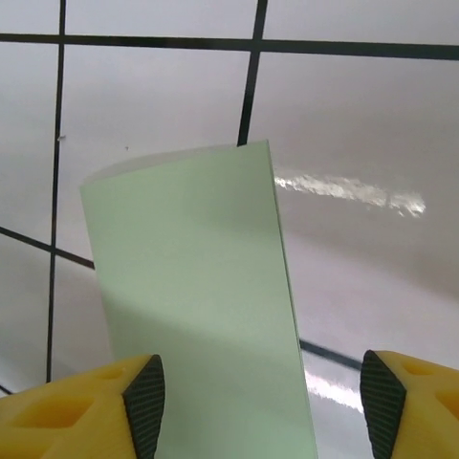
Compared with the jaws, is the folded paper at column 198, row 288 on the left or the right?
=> Left
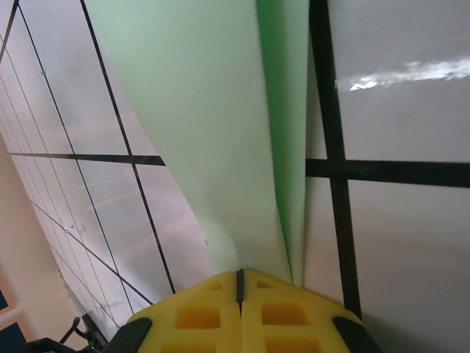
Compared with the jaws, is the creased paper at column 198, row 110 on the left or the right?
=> Left
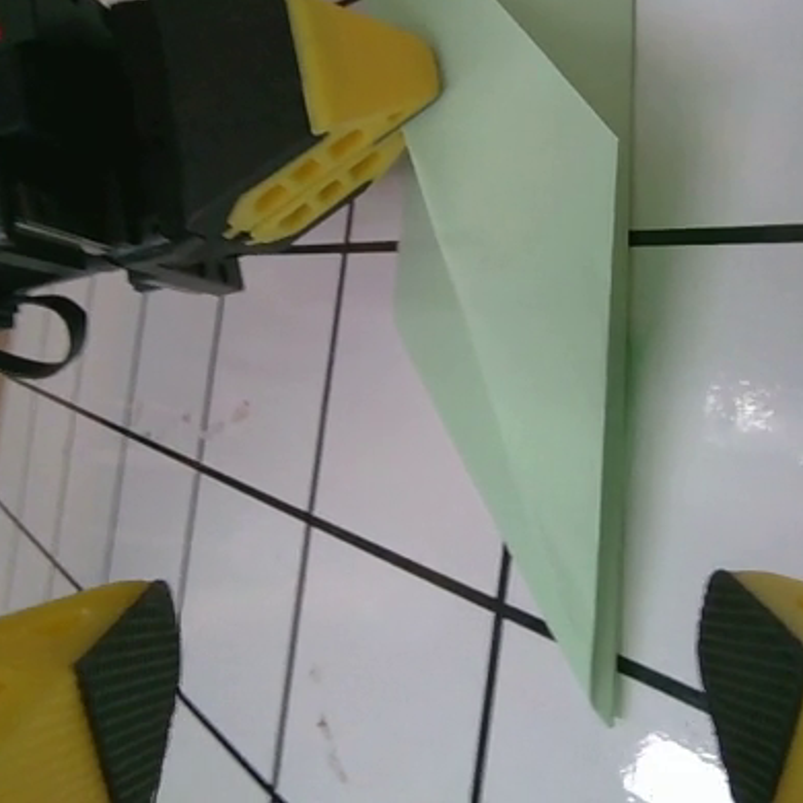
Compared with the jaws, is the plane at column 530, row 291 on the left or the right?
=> Right
